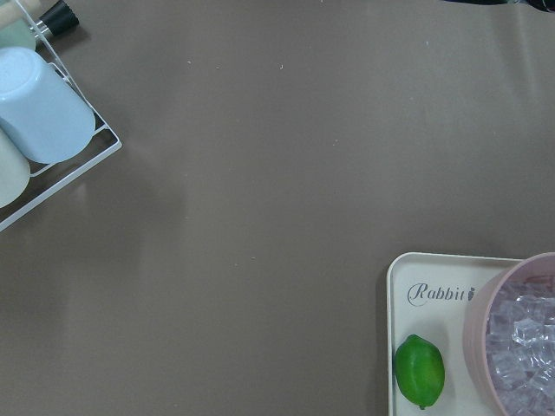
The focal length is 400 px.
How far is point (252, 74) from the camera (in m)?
0.522
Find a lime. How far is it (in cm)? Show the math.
Location: (421, 372)
Edges: (403, 394), (437, 346)
Apparent span = sqrt((437 - 403)^2 + (394 - 346)^2) = 59 px
Physical span: about 6.2 cm
Depth = focal length * physical span / apparent span = 400 * 6.2 / 59 = 42.0 cm
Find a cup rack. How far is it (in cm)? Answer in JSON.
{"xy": [106, 152], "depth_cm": 46.8}
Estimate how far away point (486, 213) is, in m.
0.524
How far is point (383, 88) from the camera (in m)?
0.546
